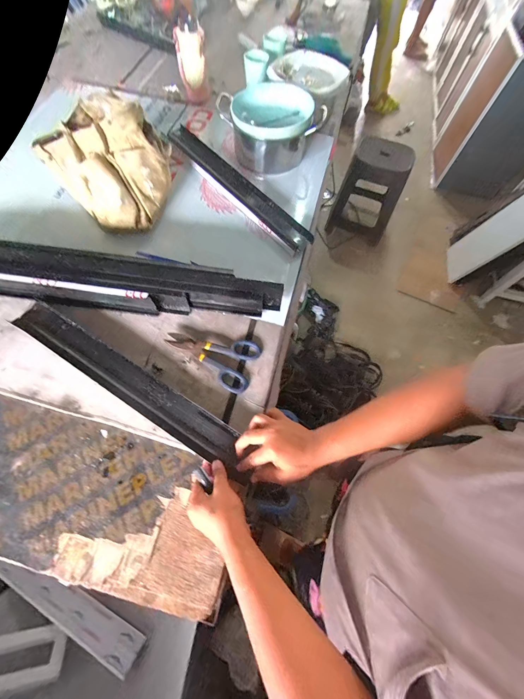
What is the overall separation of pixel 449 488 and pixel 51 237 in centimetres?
92.4

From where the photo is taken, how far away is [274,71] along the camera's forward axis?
79.4 cm

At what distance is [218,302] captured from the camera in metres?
0.598

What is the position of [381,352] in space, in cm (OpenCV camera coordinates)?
(66.6, 1.7, 153.3)

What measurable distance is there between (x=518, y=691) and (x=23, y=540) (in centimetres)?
61.5

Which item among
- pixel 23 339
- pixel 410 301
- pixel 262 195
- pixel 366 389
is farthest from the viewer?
pixel 410 301

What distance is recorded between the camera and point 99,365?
54.6 cm

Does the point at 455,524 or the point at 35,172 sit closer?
the point at 455,524

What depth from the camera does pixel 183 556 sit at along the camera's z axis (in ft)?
1.457

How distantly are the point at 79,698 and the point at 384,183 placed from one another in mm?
2254

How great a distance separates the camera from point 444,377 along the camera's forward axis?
37.0 cm

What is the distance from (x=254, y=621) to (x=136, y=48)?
1694 mm

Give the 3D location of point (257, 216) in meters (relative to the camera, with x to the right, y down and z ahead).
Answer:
(-0.010, -0.343, 0.711)

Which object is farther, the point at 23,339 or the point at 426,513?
the point at 23,339

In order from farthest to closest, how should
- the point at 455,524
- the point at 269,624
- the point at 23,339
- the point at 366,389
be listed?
the point at 366,389 > the point at 23,339 > the point at 269,624 > the point at 455,524

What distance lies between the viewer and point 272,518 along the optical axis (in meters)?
1.150

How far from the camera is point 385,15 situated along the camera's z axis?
170.1 centimetres

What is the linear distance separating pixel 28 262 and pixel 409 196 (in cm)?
208.1

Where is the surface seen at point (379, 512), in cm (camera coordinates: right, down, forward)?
(13.5, 18.8, 31.8)

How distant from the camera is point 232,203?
2.439ft

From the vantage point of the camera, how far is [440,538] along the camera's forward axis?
0.748 feet

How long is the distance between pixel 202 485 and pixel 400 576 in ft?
0.971

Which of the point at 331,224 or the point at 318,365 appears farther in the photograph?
the point at 331,224
